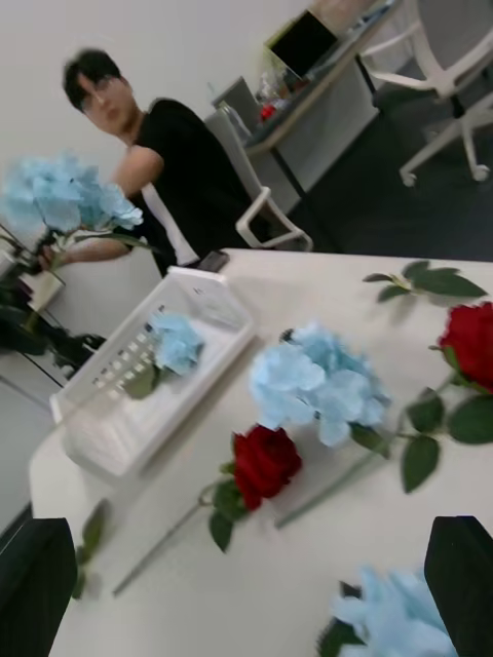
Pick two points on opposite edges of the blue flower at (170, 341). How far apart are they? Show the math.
True size ≈ 8.6 cm
Edge pixels: (155, 336), (198, 351)
Apparent size = √((198 - 155)² + (351 - 336)²) = 46 px
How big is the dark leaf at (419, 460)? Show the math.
True size ≈ 5.5 cm
Edge pixels: (412, 491), (426, 436)
Apparent size = √((426 - 412)² + (491 - 436)²) = 57 px
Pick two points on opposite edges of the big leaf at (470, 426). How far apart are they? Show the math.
True size ≈ 4.2 cm
Edge pixels: (470, 399), (470, 443)
Apparent size = 443 - 399 = 44 px
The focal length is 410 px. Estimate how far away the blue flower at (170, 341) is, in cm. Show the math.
Distance from the camera = focal length × true size / apparent size = 410 × 8.6 / 46 = 76.7 cm
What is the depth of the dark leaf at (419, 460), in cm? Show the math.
Distance from the camera = focal length × true size / apparent size = 410 × 5.5 / 57 = 39.6 cm
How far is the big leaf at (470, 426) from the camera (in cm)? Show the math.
Distance from the camera = focal length × true size / apparent size = 410 × 4.2 / 44 = 39.1 cm
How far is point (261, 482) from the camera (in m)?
0.421
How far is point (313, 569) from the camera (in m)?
0.380
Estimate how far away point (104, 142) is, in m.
2.087
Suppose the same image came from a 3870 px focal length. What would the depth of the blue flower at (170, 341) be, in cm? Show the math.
Distance from the camera = focal length × true size / apparent size = 3870 × 8.6 / 46 = 723.5 cm
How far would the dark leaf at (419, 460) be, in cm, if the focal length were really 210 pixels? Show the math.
Distance from the camera = focal length × true size / apparent size = 210 × 5.5 / 57 = 20.3 cm
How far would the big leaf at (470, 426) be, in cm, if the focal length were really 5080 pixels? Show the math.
Distance from the camera = focal length × true size / apparent size = 5080 × 4.2 / 44 = 484.9 cm
